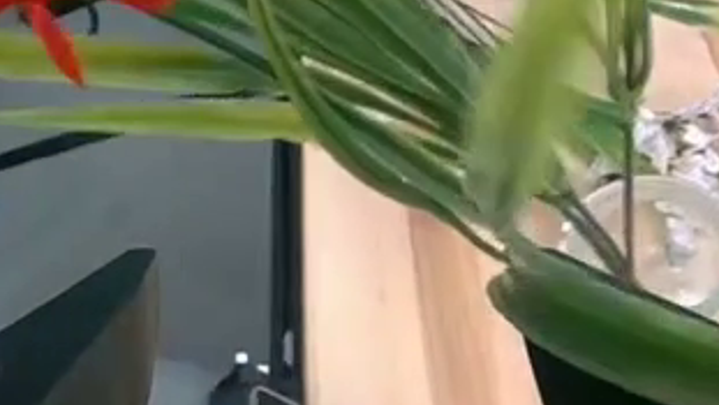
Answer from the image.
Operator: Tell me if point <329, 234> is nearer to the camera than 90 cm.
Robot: Yes
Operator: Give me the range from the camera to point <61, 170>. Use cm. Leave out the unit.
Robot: 180.4
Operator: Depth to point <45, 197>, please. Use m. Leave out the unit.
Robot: 1.770
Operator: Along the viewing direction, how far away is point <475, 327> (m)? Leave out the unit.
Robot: 0.369
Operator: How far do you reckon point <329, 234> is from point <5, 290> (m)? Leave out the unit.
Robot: 1.483
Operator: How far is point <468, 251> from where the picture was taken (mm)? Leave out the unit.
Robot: 391
